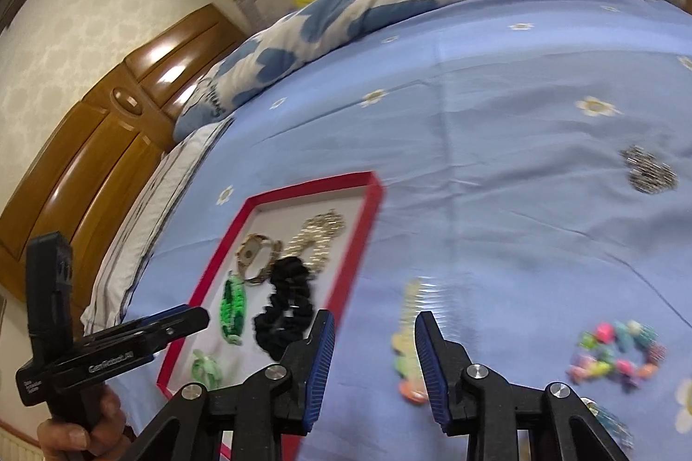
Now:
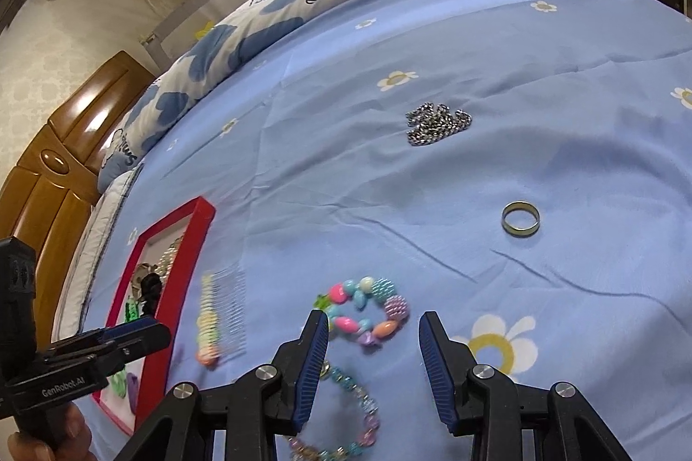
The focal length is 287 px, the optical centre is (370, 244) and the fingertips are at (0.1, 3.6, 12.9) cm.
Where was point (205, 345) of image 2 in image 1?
[416, 376]
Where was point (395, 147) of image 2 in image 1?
[620, 185]
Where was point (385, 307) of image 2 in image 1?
[647, 351]
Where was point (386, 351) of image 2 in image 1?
[643, 392]
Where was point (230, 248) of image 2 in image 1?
[431, 249]
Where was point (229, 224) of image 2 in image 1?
[418, 217]
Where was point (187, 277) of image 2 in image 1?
[353, 271]
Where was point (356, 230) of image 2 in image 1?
[610, 269]
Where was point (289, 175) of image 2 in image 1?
[504, 179]
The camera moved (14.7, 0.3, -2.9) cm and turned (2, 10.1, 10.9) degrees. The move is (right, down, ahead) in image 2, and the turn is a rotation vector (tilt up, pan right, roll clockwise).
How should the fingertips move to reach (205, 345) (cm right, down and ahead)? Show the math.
Match in image 1: (416, 376)
Lens distortion: too large to triangulate
Depth by eye: about 19.2 cm
Right of the camera: about -13.2 cm
Down from the camera: about 8.1 cm
From the fingertips = (right, down, depth) - fingertips = (-13.2, 8.1, 19.2) - (0.1, 3.6, 12.9) = (-13.3, 4.5, 6.3) cm
If I closed now, would that point be between the fingertips? no
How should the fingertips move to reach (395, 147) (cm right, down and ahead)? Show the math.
Match in image 1: (620, 185)
Lens distortion: too large to triangulate
Depth by eye: about 23.2 cm
Right of the camera: about 2.1 cm
Down from the camera: about -8.2 cm
From the fingertips = (right, down, depth) - fingertips = (2.1, -8.2, 23.2) - (0.1, 3.6, 12.9) = (2.0, -11.8, 10.3) cm
If I closed now, would that point be between the fingertips? no
